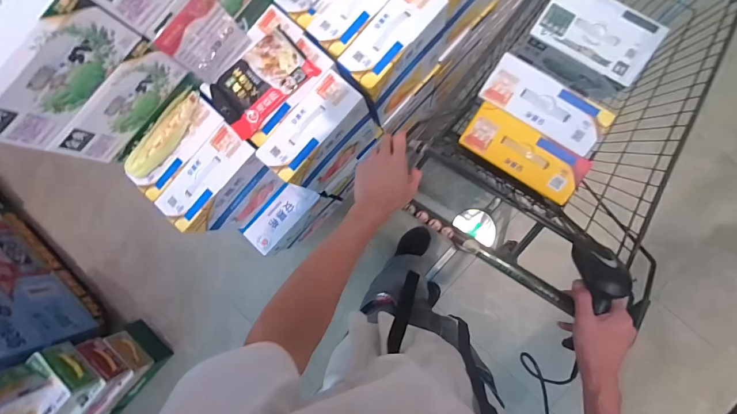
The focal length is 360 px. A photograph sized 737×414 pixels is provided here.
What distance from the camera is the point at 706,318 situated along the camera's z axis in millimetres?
1492

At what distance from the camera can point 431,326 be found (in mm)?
686

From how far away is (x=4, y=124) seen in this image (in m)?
0.623

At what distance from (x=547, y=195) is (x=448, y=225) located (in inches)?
13.78

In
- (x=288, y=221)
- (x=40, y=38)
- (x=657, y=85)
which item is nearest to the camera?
(x=40, y=38)

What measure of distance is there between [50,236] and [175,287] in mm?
1013

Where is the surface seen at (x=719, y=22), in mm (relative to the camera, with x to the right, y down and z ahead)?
(775, -407, 801)

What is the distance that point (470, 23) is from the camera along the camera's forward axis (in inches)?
46.52

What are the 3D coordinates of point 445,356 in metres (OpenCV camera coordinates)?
(0.123, 0.238, 0.578)

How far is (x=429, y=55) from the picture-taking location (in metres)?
1.064

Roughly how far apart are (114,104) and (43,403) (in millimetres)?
1340

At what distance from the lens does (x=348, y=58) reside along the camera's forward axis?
2.829ft

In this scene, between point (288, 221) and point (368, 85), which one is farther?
point (288, 221)

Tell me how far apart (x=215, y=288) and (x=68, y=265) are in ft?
3.163

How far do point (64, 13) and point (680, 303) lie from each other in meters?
2.122

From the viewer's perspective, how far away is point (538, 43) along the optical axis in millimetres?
1015

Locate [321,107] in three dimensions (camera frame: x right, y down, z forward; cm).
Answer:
(-11.3, -23.8, 87.0)

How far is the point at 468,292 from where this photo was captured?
5.177 ft

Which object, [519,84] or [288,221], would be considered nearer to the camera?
[519,84]

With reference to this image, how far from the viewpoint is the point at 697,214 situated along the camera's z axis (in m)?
1.461

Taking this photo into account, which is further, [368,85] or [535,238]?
[535,238]

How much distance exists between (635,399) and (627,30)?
1515 mm

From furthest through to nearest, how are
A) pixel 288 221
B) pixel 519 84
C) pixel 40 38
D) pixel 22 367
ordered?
pixel 22 367, pixel 288 221, pixel 519 84, pixel 40 38
